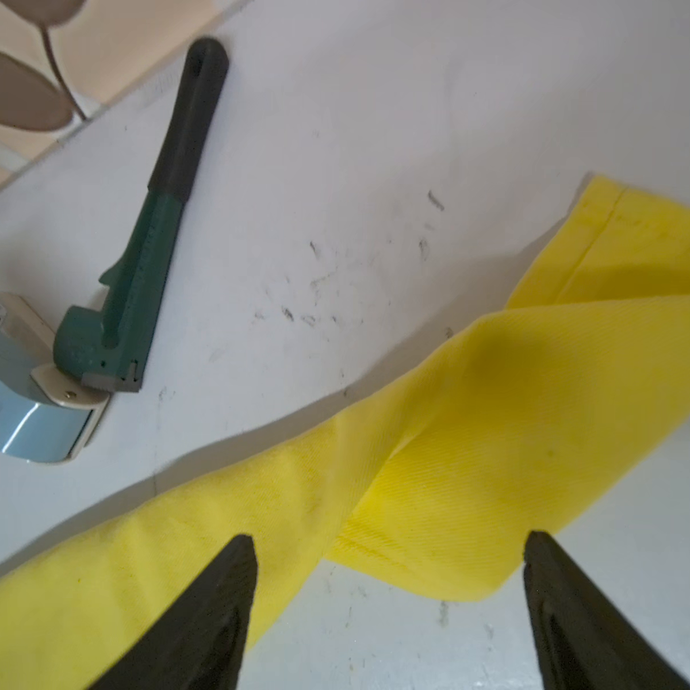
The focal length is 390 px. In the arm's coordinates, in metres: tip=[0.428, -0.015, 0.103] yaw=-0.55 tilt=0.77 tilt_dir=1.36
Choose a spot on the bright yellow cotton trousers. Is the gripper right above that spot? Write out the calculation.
Bright yellow cotton trousers: pixel (477, 453)
Spot straight below the gripper: (439, 510)
Gap right in the image ≈ 0.017 m
Gap up in the image ≈ 0.022 m
Image right, in the arm's axes = (cos(yaw), sin(yaw)) = (cos(-0.55), sin(-0.55)) = (0.853, -0.523)
Image up, in the arm's axes = (-sin(yaw), cos(yaw)) = (0.523, 0.853)
Move = gap right · image right + gap up · image up = 0.017 · (0.853, -0.523) + 0.022 · (0.523, 0.853) = (0.026, 0.010) m
Goal = tip + move = (0.428, -0.015) + (0.026, 0.010) = (0.454, -0.005) m
Distance to move = √(0.026² + 0.010²) = 0.028 m
Lined up (within 0.02 m)? 0.028 ≥ 0.02, so no
